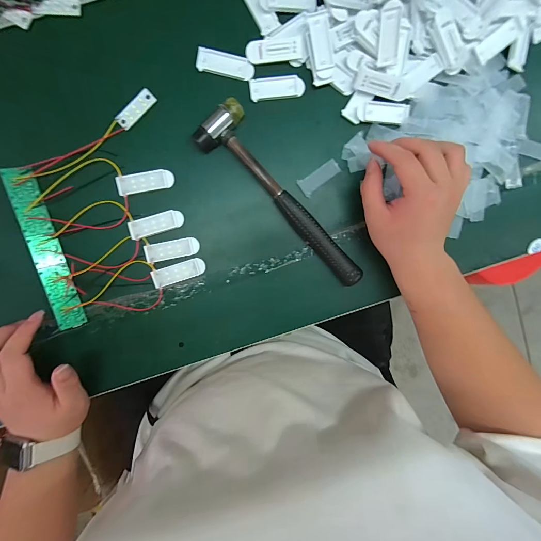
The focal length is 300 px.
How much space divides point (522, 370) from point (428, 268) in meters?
0.135

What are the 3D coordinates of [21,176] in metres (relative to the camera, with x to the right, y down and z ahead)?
(-0.257, -0.097, 0.305)

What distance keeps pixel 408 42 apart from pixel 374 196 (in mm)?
160

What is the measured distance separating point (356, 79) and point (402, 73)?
4.8 cm

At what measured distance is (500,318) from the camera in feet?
3.888

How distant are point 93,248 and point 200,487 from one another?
0.261 meters

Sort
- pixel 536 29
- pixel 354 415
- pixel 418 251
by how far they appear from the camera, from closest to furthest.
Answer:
pixel 354 415 < pixel 418 251 < pixel 536 29

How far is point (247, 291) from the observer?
0.346m

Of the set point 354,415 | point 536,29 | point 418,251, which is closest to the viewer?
point 354,415

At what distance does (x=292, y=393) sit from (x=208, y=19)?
395mm

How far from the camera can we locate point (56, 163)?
0.301 metres

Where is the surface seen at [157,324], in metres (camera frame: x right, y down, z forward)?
(-0.132, 0.064, 0.345)

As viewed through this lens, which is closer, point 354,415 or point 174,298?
point 354,415

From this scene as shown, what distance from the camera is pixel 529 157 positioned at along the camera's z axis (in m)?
0.341

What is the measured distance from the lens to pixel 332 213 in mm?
338

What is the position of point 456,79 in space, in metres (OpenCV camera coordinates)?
(0.201, -0.206, 0.319)

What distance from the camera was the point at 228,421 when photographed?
27.8cm

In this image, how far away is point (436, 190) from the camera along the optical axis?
26.5cm

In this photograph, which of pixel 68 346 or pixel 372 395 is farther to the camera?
pixel 68 346

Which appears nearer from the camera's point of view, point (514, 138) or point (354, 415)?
point (354, 415)

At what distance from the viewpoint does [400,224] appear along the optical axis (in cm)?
28.4

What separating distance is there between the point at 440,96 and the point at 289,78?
16.5 centimetres

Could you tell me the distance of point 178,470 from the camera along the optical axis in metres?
0.242
